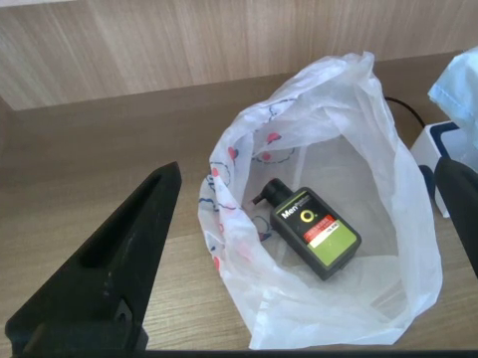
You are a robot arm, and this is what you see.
To blur out the bag at pixel <312, 138> for privacy, which half of the image can stay sharp, left or right?
left
If one sentence says the bag at pixel <312, 138> is not left of centre and another says the bag at pixel <312, 138> is not right of centre, which sentence is wrong, the second or the first?
the second
